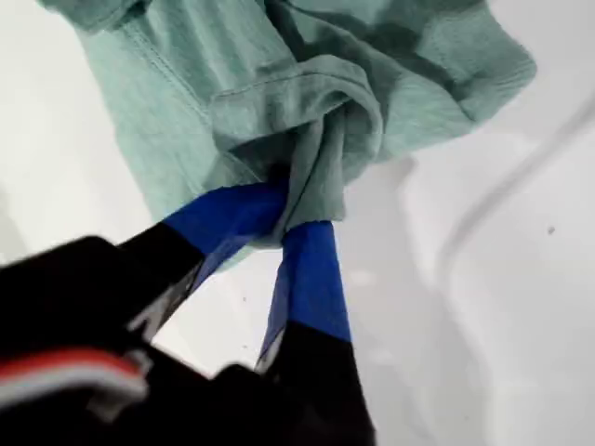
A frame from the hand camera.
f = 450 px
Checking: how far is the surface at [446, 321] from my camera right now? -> 19.0cm
